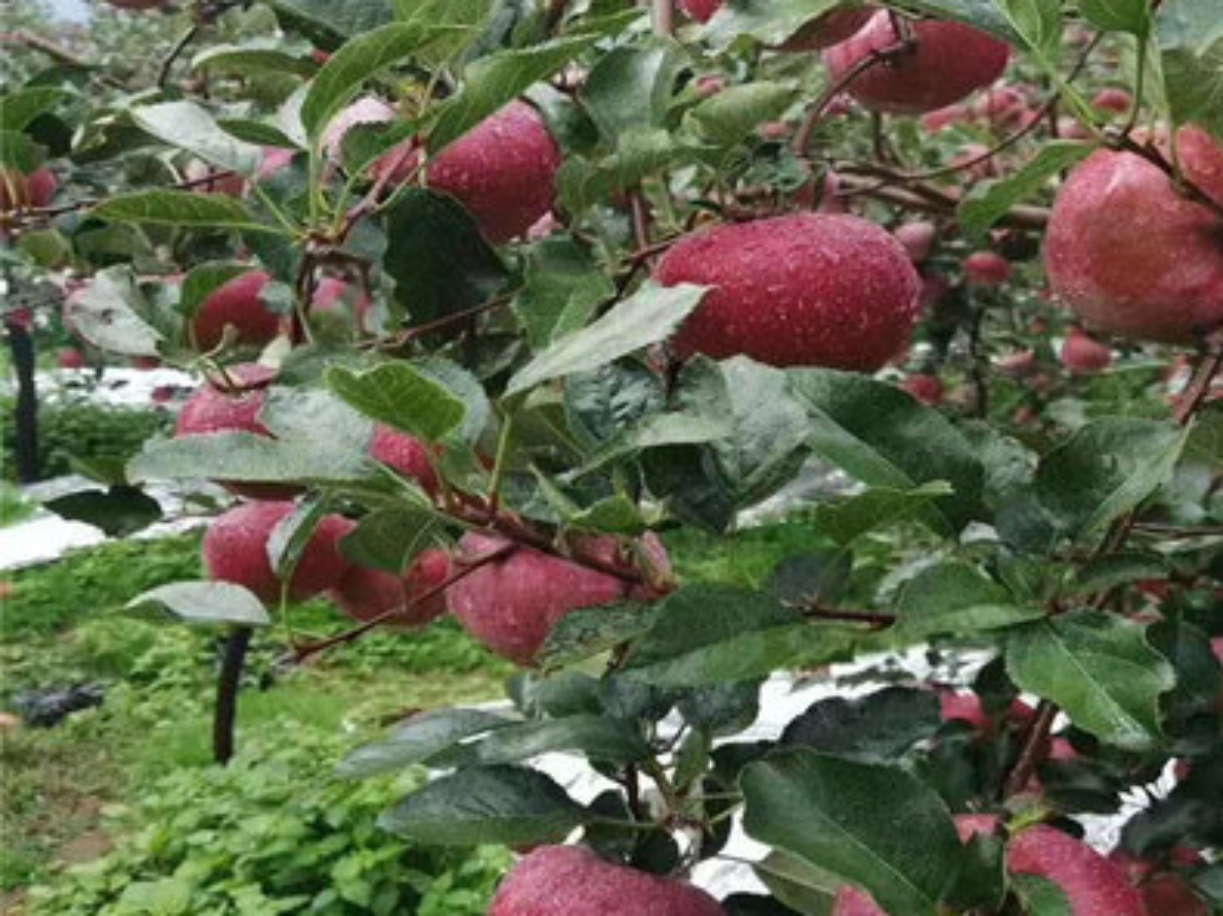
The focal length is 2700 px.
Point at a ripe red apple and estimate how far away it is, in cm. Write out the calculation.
Pixel: (797, 292)
Edges: (654, 276), (918, 301)
Size in the image = sqrt((918 - 654)^2 + (301 - 276)^2) = 265 px
Real size: about 9.2 cm
Depth = focal length * real size / size in the image = 2700 * 9.2 / 265 = 93.7 cm
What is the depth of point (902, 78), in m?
1.105
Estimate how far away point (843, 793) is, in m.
0.840
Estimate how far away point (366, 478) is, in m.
0.864
